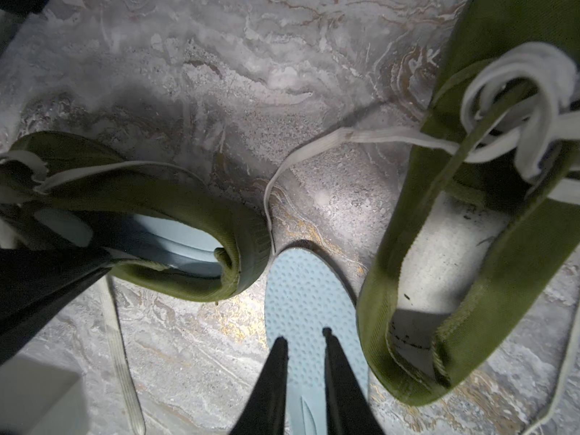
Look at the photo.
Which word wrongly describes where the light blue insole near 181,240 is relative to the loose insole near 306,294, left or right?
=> Right.
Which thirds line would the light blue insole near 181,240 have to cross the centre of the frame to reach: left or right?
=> Right.
